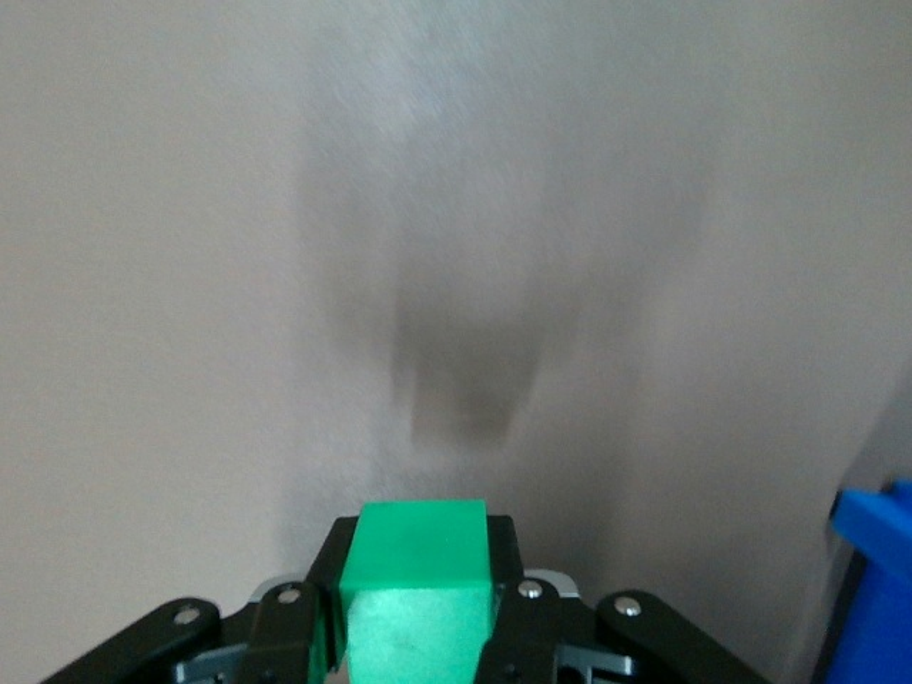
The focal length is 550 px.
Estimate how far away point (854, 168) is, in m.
0.196
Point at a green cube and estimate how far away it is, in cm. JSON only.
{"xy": [416, 587], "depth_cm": 12.4}
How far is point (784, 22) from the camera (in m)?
0.186
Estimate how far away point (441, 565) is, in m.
0.131
